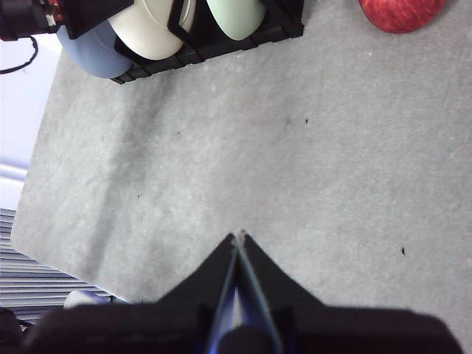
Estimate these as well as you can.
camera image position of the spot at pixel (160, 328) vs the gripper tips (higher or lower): lower
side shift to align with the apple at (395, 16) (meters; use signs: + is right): +0.134
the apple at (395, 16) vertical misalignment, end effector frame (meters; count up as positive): +0.097
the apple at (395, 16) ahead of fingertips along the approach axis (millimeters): 205
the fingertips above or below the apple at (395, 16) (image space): below
